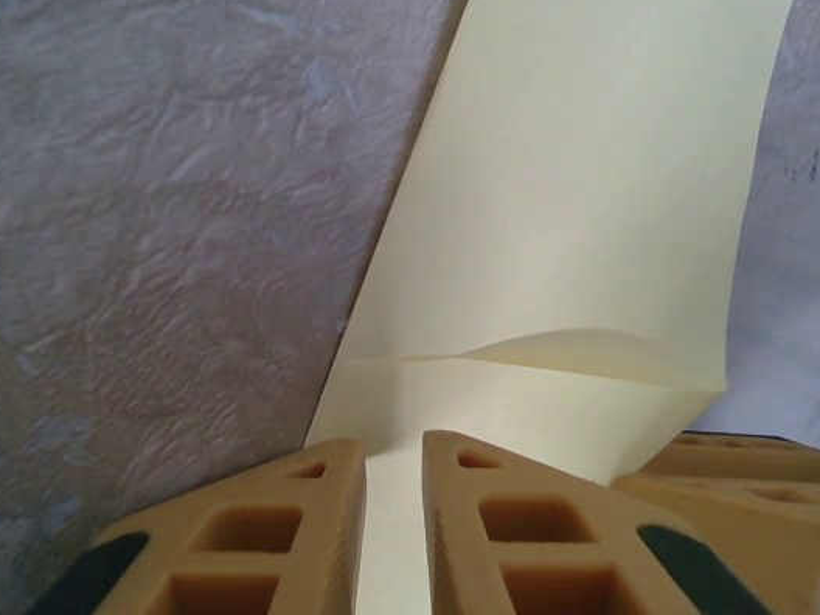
Tell the distance of the fingers tips to the pale yellow paper at (539, 316).
About 1.6 inches.
